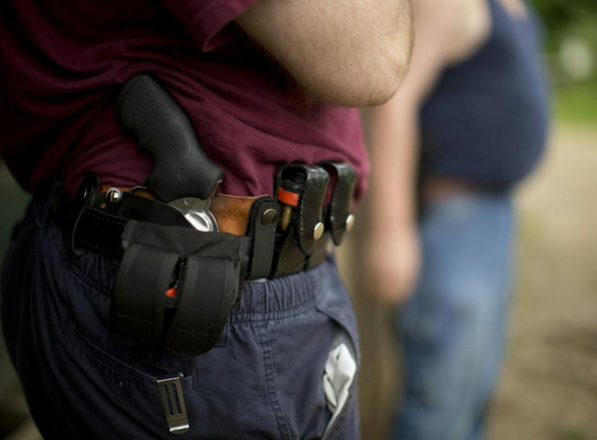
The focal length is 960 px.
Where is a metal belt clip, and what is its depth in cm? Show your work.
Position in the image: (173, 402)
Opposite edges: (167, 374), (180, 433)
Span in pixels = √((180 - 167)² + (433 - 374)²) = 60 px
Physical span ≈ 5.1 cm
Distance from the camera = focal length · physical span / span in pixels = 960 · 5.1 / 60 = 81.6 cm
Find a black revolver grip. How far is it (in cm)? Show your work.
Position in the image: (166, 141)
Opposite edges: (129, 79), (203, 199)
Span in pixels = √((203 - 129)² + (199 - 79)²) = 141 px
Physical span ≈ 11.8 cm
Distance from the camera = focal length · physical span / span in pixels = 960 · 11.8 / 141 = 80.3 cm
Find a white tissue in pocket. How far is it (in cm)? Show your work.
Position in the image: (338, 379)
Opposite edges: (331, 425), (343, 343)
Span in pixels = √((343 - 331)² + (425 - 343)²) = 83 px
Physical span ≈ 7.7 cm
Distance from the camera = focal length · physical span / span in pixels = 960 · 7.7 / 83 = 89.1 cm
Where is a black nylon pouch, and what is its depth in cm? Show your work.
Position in the image: (194, 288)
Opposite edges: (115, 335), (246, 237)
Span in pixels = √((246 - 115)² + (335 - 237)²) = 164 px
Physical span ≈ 13.2 cm
Distance from the camera = focal length · physical span / span in pixels = 960 · 13.2 / 164 = 77.3 cm
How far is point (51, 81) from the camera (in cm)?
82.3
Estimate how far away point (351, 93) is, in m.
0.81
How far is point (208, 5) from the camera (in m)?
0.74
